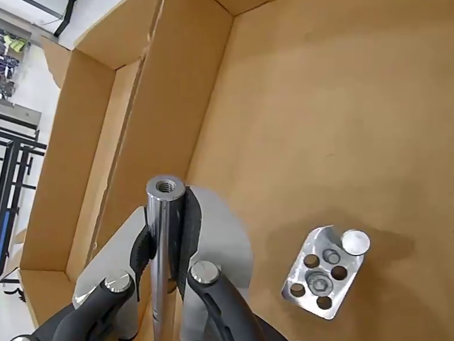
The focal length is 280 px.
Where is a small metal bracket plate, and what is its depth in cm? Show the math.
Pixel: (326, 271)
Endpoints: (304, 309), (344, 231)
Size in pixels = √((344 - 304)² + (309 - 231)²) = 88 px
True size ≈ 4.2 cm
Distance from the camera = focal length × true size / size in pixels = 280 × 4.2 / 88 = 13.4 cm
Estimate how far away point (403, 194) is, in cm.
12.2
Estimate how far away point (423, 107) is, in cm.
12.1
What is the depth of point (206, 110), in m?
0.24
